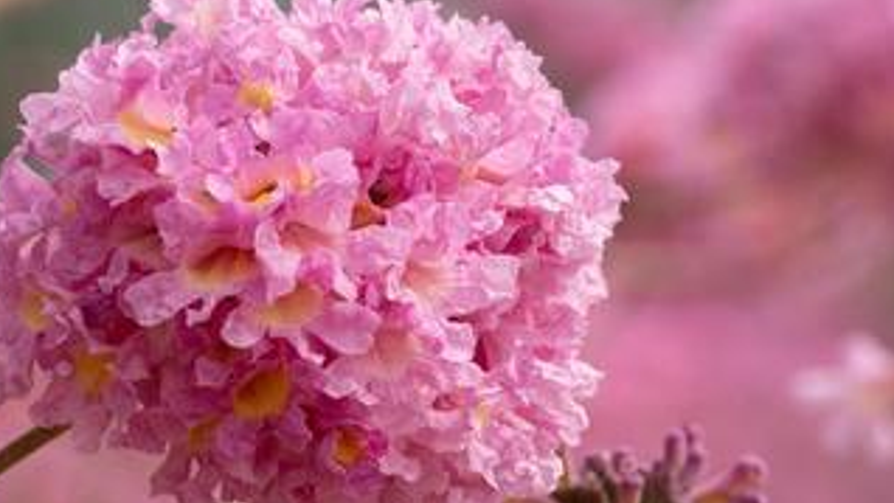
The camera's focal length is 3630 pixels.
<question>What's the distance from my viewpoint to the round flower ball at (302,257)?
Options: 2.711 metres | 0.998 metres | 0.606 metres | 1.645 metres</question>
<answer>0.998 metres</answer>
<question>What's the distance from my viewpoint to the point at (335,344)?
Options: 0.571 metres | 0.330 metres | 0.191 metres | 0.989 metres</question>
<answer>0.989 metres</answer>
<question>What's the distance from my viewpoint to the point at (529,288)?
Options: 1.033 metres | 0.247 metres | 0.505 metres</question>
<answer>1.033 metres</answer>
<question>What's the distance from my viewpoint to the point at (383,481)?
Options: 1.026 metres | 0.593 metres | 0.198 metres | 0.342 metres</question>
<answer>1.026 metres</answer>
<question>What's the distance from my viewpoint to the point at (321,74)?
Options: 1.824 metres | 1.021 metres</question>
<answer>1.021 metres</answer>
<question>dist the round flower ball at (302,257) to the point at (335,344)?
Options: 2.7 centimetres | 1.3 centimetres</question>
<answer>2.7 centimetres</answer>
